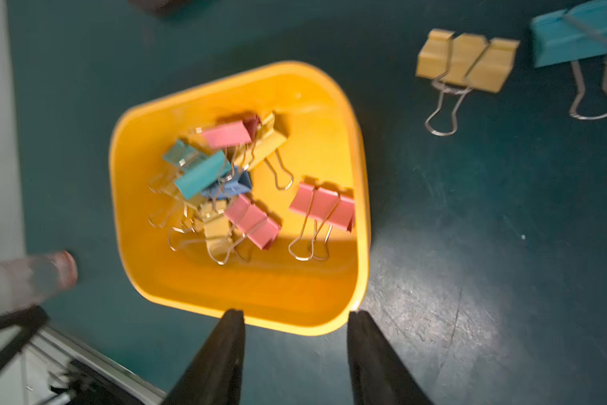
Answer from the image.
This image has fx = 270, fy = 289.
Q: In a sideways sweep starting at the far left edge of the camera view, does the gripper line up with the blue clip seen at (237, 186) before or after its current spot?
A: Before.
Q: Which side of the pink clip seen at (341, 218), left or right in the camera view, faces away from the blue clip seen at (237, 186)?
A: Right.
